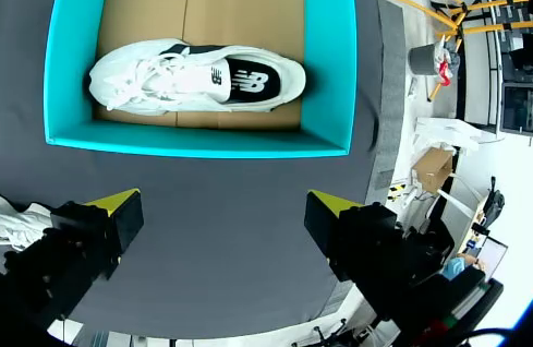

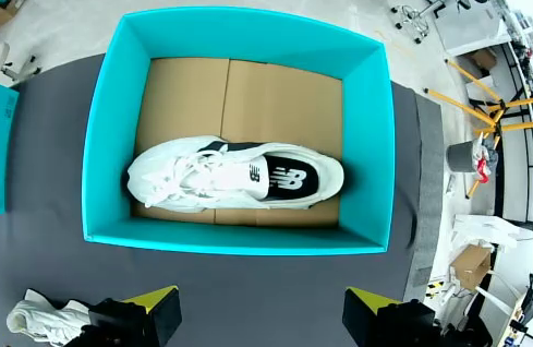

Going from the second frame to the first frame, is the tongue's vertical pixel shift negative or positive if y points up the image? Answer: positive
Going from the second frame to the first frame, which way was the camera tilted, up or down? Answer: down
